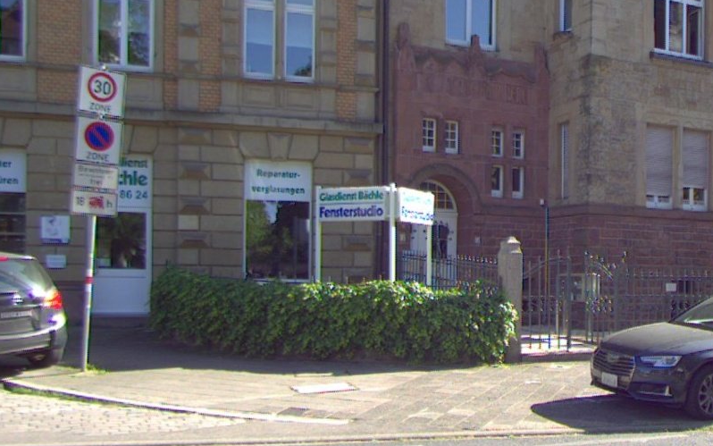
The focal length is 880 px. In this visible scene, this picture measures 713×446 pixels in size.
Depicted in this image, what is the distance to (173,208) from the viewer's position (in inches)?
751

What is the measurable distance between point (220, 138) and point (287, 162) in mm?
1433

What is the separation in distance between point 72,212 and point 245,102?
156 inches

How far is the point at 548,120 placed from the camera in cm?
2088

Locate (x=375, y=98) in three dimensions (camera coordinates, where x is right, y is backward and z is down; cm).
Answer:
(49, -1978, -260)

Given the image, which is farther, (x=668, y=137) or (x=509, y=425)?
(x=668, y=137)

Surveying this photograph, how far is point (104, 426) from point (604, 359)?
5503 mm

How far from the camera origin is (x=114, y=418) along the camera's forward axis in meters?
9.45

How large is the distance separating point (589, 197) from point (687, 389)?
9.89m

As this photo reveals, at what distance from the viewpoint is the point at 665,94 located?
20142 millimetres

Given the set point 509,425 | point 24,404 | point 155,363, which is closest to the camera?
point 509,425

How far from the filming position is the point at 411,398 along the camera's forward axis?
10.2 m

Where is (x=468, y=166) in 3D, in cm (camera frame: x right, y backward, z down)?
(261, -2033, -125)

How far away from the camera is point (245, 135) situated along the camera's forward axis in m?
19.3

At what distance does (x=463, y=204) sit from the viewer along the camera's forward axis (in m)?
20.5

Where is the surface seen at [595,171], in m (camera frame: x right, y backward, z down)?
(5.37, -19.37, -1.15)

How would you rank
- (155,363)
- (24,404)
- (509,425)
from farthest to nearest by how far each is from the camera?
1. (155,363)
2. (24,404)
3. (509,425)

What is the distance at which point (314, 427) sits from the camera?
8.74 meters

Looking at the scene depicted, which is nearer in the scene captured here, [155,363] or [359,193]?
[155,363]

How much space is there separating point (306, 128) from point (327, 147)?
1.92 feet

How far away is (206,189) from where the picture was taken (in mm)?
19204

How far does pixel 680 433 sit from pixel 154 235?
524 inches

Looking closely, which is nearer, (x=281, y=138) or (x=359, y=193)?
(x=359, y=193)
